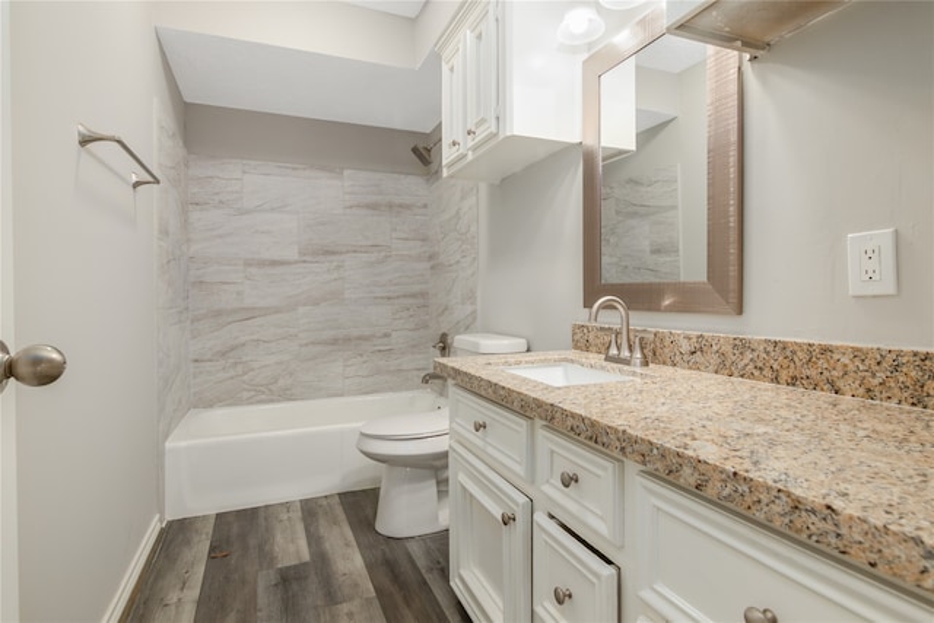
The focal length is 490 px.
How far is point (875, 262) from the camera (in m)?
0.931
